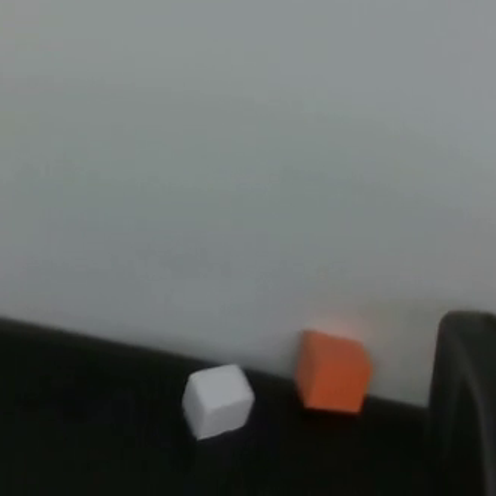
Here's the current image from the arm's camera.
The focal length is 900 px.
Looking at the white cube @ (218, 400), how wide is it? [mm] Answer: roughly 48 mm
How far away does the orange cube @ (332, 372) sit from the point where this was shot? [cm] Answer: Its depth is about 60.0 cm.
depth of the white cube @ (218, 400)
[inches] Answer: Looks like 22.5 in.
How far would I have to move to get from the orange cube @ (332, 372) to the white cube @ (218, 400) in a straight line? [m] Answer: Roughly 0.083 m.
